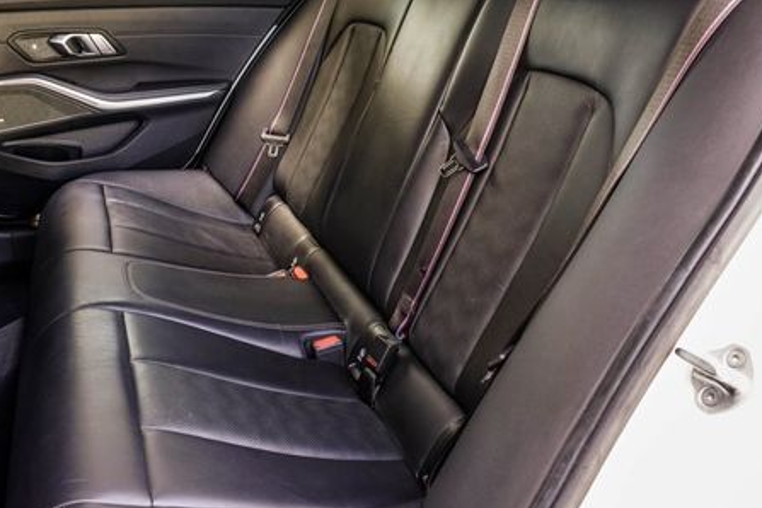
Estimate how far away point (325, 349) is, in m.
1.299
